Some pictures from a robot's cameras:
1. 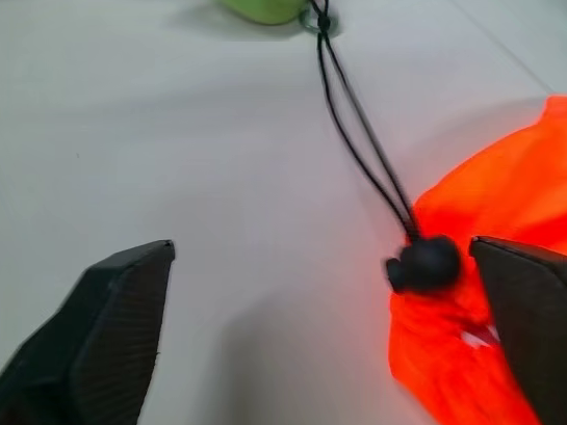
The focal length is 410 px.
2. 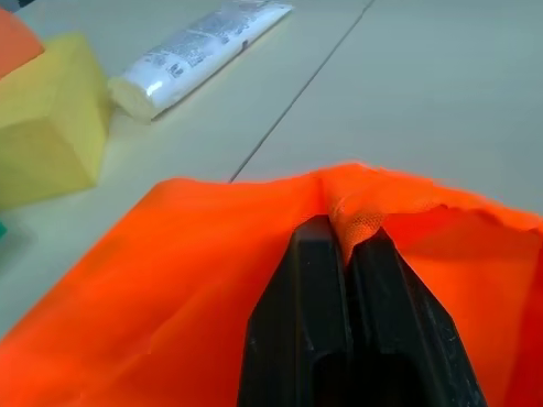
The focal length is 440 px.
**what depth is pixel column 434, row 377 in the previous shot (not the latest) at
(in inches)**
4.0

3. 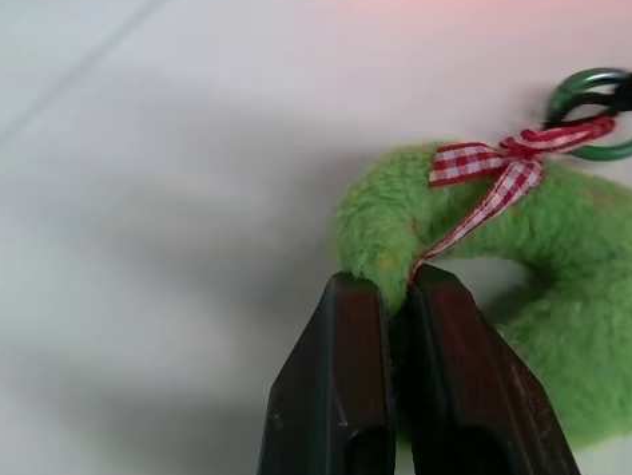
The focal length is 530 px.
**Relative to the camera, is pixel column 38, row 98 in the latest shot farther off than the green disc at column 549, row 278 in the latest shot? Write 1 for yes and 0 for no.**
1

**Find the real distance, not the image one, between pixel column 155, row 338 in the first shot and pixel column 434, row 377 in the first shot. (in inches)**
2.7

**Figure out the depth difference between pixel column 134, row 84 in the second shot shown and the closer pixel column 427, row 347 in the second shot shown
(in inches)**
8.6

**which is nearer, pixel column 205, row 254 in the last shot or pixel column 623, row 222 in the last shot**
pixel column 623, row 222 in the last shot

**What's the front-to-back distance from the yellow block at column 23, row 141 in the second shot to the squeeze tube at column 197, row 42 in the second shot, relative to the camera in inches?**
2.6

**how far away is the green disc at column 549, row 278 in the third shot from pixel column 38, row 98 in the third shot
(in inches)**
6.0

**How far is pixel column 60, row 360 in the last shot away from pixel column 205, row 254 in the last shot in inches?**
1.5

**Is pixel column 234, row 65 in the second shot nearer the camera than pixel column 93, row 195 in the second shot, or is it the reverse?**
pixel column 93, row 195 in the second shot

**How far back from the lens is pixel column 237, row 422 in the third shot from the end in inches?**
4.4

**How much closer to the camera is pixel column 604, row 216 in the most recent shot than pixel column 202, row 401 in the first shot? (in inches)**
0.9

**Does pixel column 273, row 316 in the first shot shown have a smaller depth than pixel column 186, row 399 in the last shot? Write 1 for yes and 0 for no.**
0

